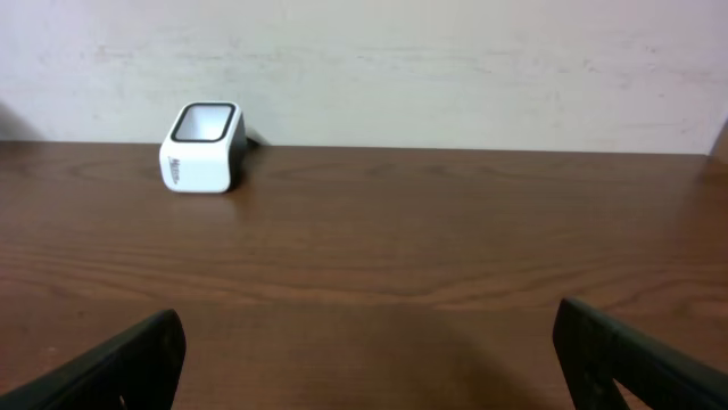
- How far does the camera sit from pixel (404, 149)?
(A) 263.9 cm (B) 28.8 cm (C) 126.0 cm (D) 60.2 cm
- (D)
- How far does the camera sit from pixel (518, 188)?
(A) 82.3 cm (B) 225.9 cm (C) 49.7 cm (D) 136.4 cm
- (C)
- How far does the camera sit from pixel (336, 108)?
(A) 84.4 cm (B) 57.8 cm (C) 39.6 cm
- (B)
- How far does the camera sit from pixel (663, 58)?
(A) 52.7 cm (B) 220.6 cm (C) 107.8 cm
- (A)
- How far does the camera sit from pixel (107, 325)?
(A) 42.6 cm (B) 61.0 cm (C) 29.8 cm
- (C)
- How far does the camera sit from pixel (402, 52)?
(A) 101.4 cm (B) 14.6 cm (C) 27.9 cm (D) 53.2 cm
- (D)
